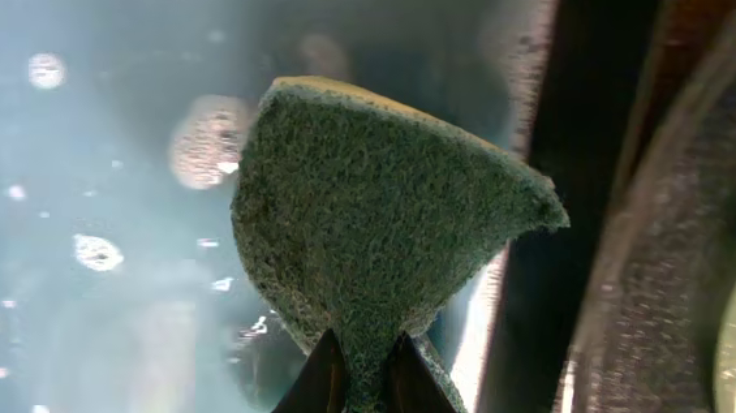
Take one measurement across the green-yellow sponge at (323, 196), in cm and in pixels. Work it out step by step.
Physical size ~ 5.6 cm
Edge pixels: (250, 132), (445, 303)
Size in the image = sqrt((445 - 250)**2 + (303 - 132)**2) = 259 px
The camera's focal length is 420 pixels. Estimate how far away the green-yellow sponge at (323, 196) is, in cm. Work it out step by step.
Depth = focal length * physical size / size in the image = 420 * 5.6 / 259 = 9.1 cm
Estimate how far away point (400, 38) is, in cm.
10.8
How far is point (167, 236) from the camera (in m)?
0.12
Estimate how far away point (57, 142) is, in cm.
11.4
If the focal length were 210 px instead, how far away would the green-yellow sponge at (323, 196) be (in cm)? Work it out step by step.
Depth = focal length * physical size / size in the image = 210 * 5.6 / 259 = 4.5 cm
